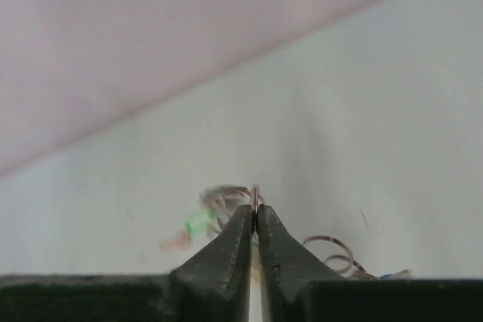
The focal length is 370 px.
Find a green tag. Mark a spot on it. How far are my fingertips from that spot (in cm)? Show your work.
Where the fingertips would meet: at (255, 212), depth: about 14.9 cm
Green tag: at (199, 220), depth: about 51.0 cm
Forward = object depth - fingertip depth = 51.0 - 14.9 = 36.1 cm
Right of the fingertips: about -7.9 cm
Down from the fingertips: about 5.2 cm
Distance = sqrt(forward^2 + right^2 + down^2) = sqrt(36.1^2 + (-7.9)^2 + 5.2^2) = 37.3 cm
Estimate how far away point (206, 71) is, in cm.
60.6
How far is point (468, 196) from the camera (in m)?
0.374
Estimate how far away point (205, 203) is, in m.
0.518
